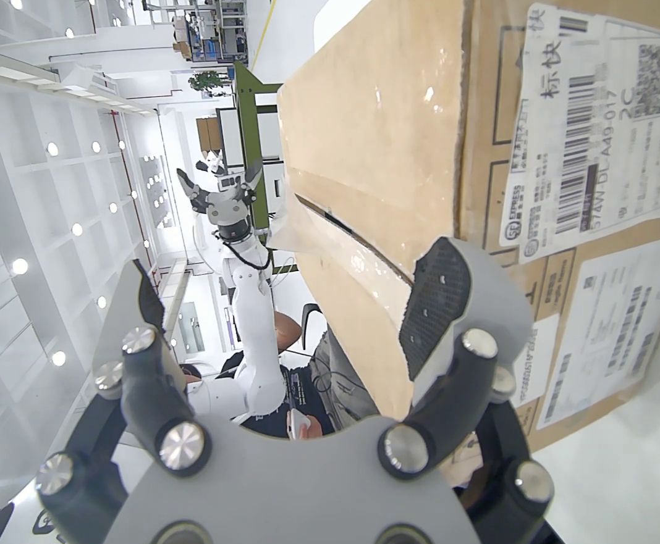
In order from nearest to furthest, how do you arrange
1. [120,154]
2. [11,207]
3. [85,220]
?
[11,207] → [85,220] → [120,154]

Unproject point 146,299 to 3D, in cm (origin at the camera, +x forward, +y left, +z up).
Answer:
(9.5, 6.2, -1.0)

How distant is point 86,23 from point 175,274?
5241mm

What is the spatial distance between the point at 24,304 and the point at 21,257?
27.62 inches

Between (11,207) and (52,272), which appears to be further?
(52,272)

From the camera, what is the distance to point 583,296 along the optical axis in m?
0.13

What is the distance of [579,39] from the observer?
8.1 cm

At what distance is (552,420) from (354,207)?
16.1cm

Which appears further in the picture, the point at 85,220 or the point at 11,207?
the point at 85,220

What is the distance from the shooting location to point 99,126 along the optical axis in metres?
5.39

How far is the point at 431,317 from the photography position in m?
0.09

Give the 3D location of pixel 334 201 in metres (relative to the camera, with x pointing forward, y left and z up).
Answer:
(0.218, -0.002, 0.052)

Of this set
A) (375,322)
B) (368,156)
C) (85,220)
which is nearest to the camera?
(368,156)

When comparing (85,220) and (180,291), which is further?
(180,291)

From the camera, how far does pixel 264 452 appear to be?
0.06m

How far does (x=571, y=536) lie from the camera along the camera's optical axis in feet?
0.89

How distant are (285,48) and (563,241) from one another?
11.649 feet

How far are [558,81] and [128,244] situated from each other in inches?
295.92

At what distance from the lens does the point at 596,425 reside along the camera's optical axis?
23.4 centimetres

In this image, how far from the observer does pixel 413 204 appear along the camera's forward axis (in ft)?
0.41

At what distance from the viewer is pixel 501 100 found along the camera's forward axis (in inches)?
3.24

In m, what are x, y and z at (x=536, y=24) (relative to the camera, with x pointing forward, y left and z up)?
(0.075, -0.059, 0.070)

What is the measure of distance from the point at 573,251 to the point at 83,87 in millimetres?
6620
